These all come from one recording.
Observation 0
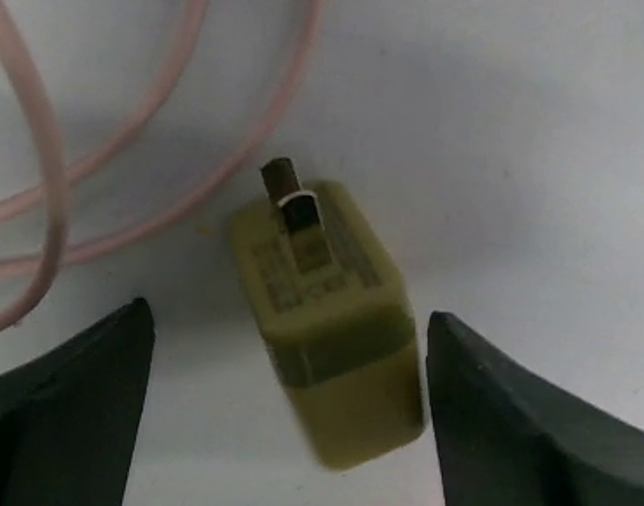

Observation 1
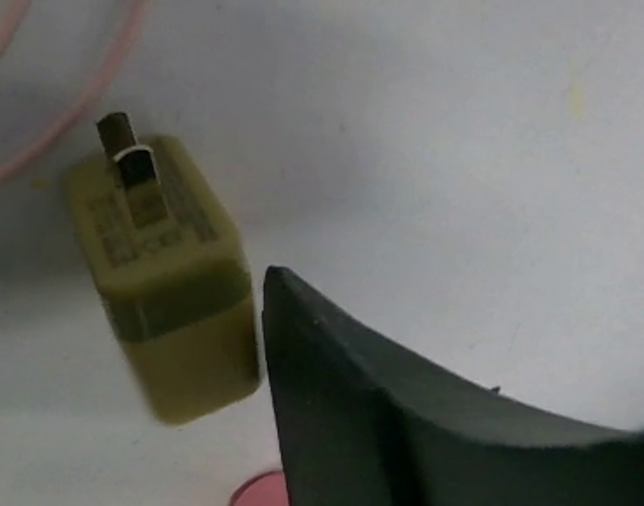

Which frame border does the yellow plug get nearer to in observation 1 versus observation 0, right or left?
Left.
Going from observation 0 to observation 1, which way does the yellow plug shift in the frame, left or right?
Left.
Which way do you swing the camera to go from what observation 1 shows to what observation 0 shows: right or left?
Left.
